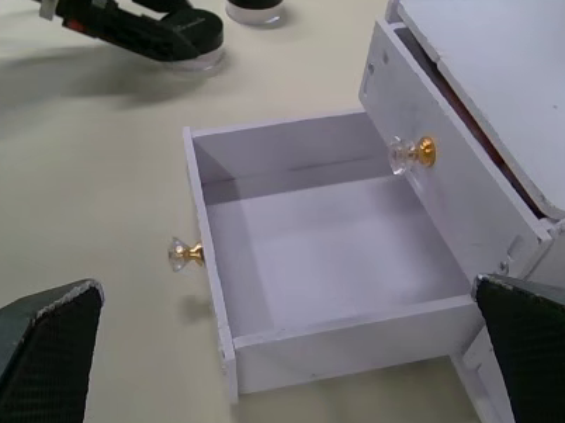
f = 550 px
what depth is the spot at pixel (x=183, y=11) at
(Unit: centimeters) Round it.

45 cm.

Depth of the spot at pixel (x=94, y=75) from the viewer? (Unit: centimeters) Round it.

43 cm.

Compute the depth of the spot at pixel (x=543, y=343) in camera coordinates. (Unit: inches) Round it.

3 in.

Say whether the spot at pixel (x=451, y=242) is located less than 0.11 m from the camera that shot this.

No.

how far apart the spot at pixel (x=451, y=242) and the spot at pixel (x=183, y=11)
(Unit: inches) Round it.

12 in.

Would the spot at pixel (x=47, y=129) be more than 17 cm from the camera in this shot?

Yes.

